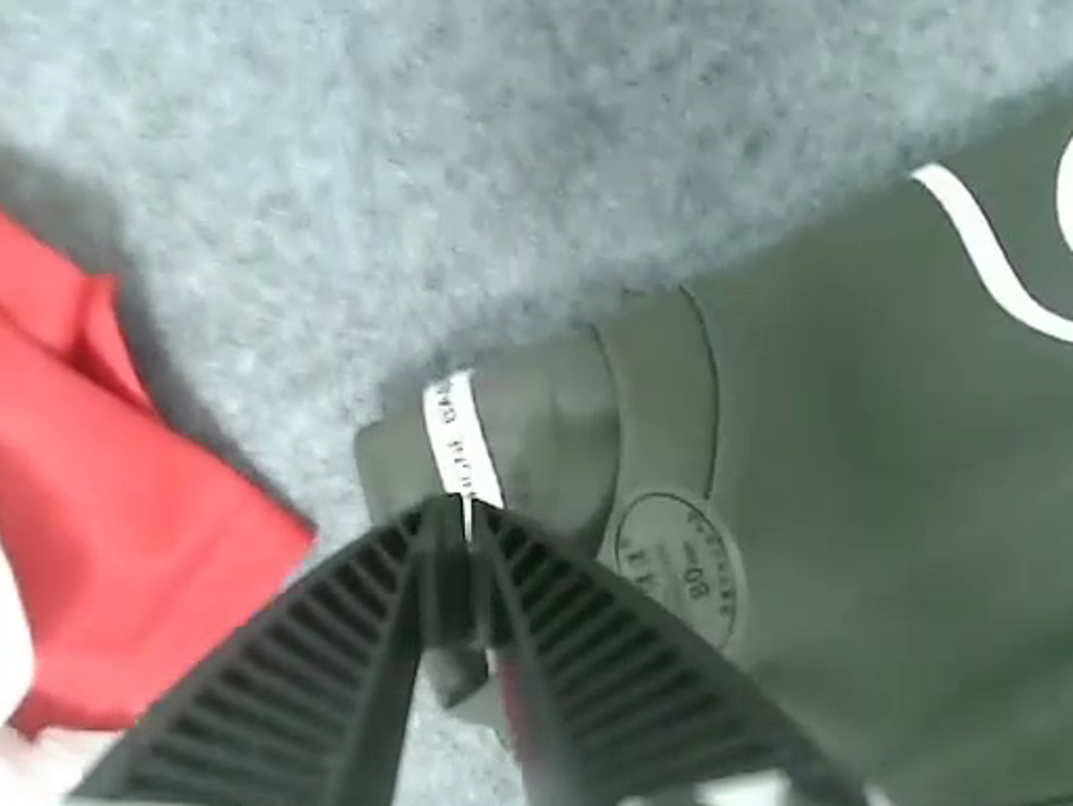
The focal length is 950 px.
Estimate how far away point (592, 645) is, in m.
0.099
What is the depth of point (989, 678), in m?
0.194
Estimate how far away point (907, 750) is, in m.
0.197
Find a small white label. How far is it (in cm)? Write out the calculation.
Position in the image: (455, 447)
Opposite edges: (433, 450), (484, 437)
Apparent size = sqrt((484 - 433)^2 + (450 - 437)^2) = 53 px
Actual size: about 1.1 cm
Distance = focal length * actual size / apparent size = 950 * 1.1 / 53 = 19.7 cm
